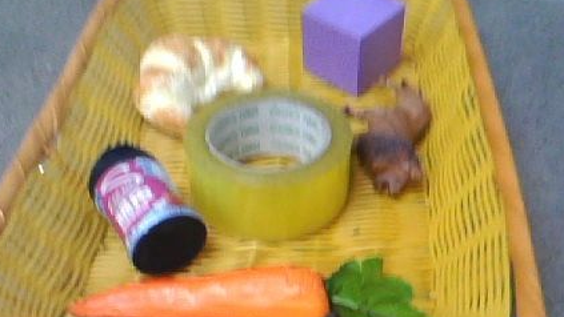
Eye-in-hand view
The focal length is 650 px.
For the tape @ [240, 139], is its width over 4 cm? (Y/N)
Y
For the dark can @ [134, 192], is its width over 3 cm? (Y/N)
Y
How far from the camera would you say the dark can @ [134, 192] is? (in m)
Roughly 0.387 m.
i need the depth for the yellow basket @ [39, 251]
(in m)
0.371 m.
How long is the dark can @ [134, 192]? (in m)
About 0.087 m, I think.
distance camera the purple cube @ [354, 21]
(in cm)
Close to 50.1 cm.
